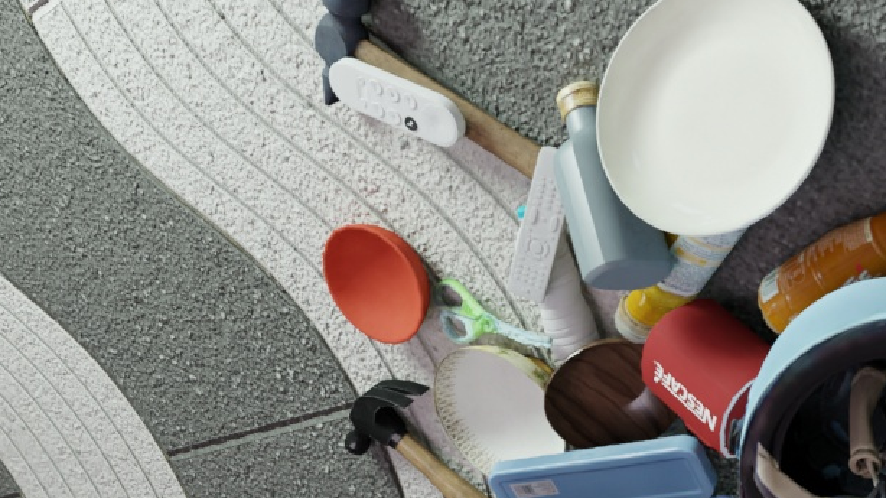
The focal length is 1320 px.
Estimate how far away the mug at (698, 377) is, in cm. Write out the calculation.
Opposite edges: (648, 334), (745, 414)
Real span ≈ 9.9 cm
Span in the image = √((745 − 648)² + (414 − 334)²) = 126 px
Depth = focal length × real span / span in the image = 1320 × 9.9 / 126 = 103.7 cm
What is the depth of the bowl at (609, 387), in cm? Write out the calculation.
Opposite edges: (545, 415), (675, 416)
Real span ≈ 11.1 cm
Span in the image = √((675 − 545)² + (416 − 415)²) = 130 px
Depth = focal length × real span / span in the image = 1320 × 11.1 / 130 = 112.7 cm
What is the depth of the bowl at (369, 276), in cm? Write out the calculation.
Opposite edges: (378, 225), (378, 341)
Real span ≈ 10.9 cm
Span in the image = 341 − 225 = 116 px
Depth = focal length × real span / span in the image = 1320 × 10.9 / 116 = 124.0 cm
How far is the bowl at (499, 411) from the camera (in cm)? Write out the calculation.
Opposite edges: (477, 345), (515, 460)
Real span ≈ 11.0 cm
Span in the image = √((515 − 477)² + (460 − 345)²) = 121 px
Depth = focal length × real span / span in the image = 1320 × 11.0 / 121 = 120.0 cm
